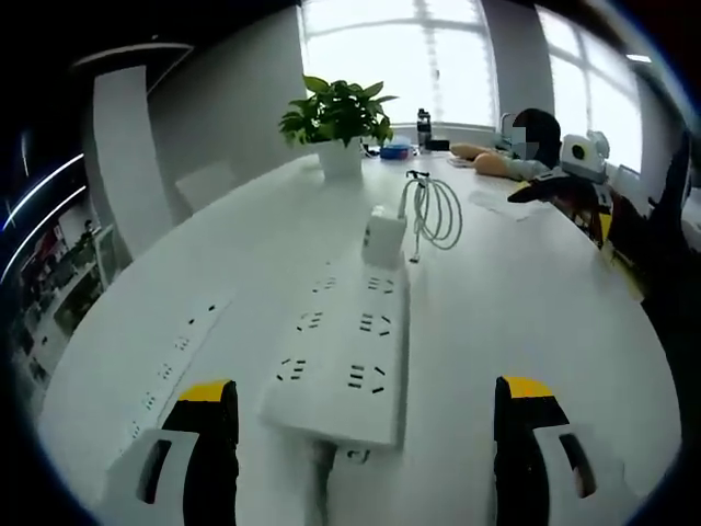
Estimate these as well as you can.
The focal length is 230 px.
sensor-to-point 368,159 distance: 96cm
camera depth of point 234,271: 31cm
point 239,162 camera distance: 188cm
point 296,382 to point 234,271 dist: 24cm
